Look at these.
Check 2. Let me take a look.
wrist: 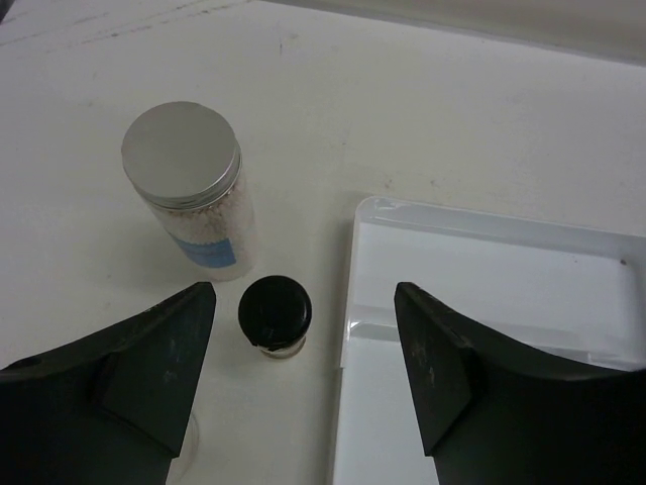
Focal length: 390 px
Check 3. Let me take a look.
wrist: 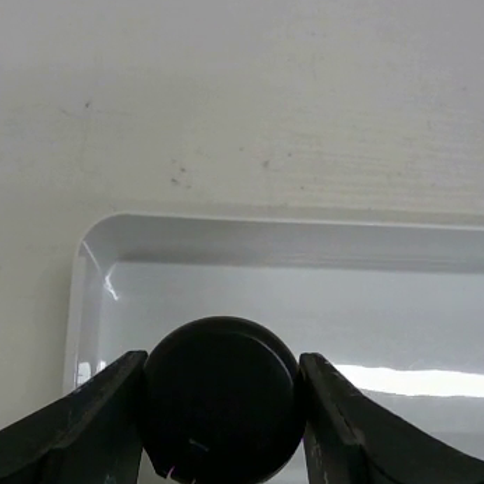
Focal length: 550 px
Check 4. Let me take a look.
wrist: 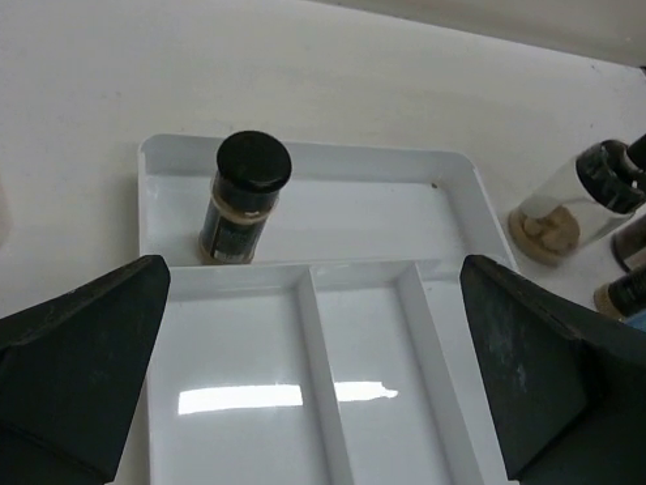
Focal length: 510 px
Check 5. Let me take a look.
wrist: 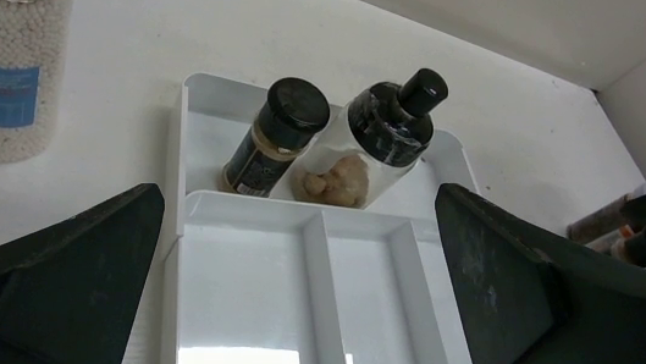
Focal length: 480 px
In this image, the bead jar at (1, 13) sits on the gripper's left.
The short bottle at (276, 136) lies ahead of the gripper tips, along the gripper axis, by 10.4 cm.
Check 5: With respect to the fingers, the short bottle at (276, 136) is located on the left.
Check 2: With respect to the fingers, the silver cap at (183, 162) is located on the left.
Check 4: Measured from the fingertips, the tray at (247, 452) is 19.0 cm away.
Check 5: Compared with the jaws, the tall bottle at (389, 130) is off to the right.
